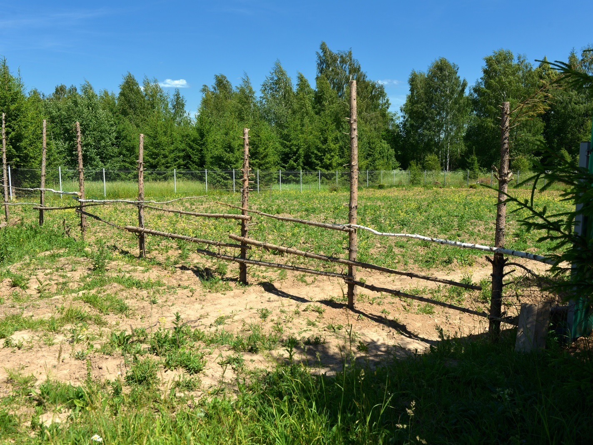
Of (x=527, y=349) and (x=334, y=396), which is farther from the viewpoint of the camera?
(x=527, y=349)

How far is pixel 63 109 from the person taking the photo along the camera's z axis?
33.2 metres

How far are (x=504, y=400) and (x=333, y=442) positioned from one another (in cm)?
128

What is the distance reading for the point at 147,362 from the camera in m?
4.12

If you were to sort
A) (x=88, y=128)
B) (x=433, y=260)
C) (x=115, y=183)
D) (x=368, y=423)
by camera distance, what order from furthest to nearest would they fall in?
(x=88, y=128) → (x=115, y=183) → (x=433, y=260) → (x=368, y=423)

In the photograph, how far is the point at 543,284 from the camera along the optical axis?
746cm

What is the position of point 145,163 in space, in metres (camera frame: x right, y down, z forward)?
(-11.19, -4.36, 31.87)

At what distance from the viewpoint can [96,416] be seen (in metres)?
3.07

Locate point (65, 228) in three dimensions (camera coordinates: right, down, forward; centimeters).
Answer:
(-548, 13, 1018)

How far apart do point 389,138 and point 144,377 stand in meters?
48.1

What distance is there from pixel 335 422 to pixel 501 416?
1111mm

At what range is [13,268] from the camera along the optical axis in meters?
7.59

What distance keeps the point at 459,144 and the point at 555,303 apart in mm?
41948

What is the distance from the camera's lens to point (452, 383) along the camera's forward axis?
3.58m

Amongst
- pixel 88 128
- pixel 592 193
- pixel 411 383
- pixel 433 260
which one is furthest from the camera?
pixel 88 128

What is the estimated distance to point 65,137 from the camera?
3365cm

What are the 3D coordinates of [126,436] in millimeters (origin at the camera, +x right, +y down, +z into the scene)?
(-1101, 1387, 2796)

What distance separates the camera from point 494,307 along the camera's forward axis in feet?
16.1

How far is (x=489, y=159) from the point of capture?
42096mm

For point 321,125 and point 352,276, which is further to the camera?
point 321,125

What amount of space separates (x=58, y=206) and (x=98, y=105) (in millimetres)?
21721

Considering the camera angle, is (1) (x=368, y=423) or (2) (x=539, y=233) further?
(2) (x=539, y=233)

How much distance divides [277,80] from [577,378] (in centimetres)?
4530
